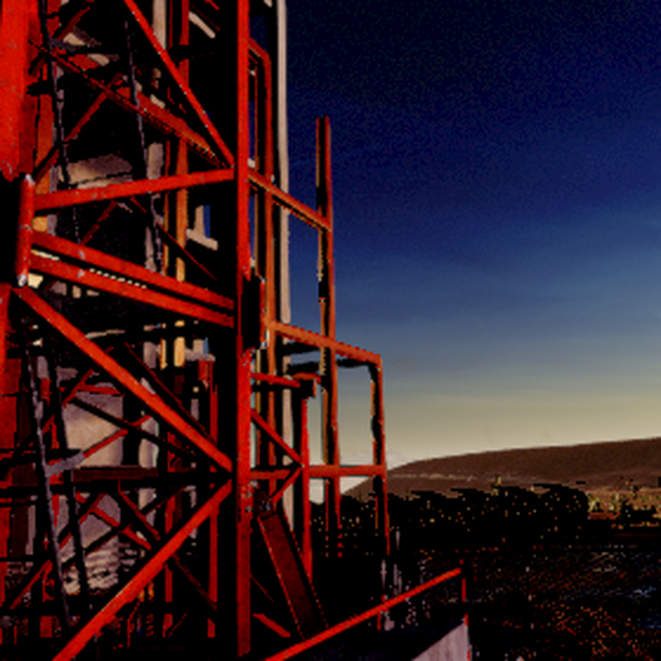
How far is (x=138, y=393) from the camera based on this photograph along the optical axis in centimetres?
507

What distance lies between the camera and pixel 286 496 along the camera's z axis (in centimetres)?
2887

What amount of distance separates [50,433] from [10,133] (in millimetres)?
6683

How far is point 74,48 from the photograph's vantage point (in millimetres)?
6127

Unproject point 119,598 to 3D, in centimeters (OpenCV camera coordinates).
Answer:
(-119, 155, 474)

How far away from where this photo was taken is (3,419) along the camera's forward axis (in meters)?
7.04

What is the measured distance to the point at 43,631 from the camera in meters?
9.89

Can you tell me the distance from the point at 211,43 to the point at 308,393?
589 centimetres

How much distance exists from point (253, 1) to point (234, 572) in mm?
30974

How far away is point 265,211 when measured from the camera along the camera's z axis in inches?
858

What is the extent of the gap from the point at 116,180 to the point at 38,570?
23875mm

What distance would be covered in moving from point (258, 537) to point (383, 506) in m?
21.9

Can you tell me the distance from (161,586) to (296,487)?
2.62 meters

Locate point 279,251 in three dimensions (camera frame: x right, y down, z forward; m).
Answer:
(-1.81, -3.25, 30.54)

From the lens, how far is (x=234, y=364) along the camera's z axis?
6.07m

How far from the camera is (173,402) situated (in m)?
6.32

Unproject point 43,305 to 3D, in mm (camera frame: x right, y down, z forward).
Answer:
(-1538, -156, 4444)

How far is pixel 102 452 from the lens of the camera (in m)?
26.7
